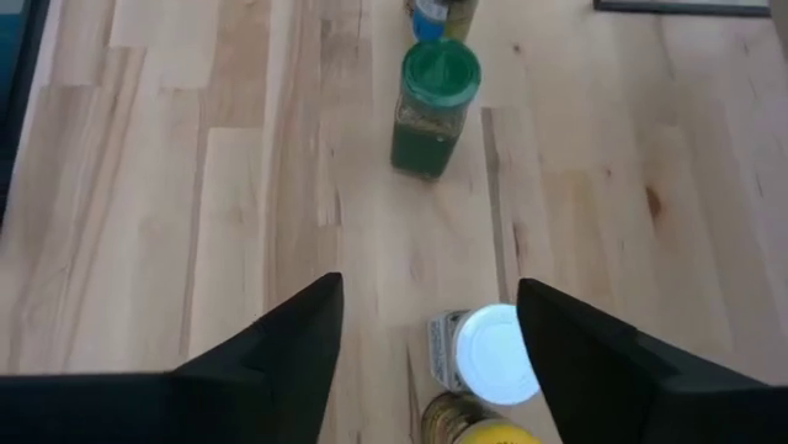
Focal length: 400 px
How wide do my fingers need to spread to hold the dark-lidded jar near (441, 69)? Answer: About 3.9 cm
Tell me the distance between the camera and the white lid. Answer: About 18.2 cm
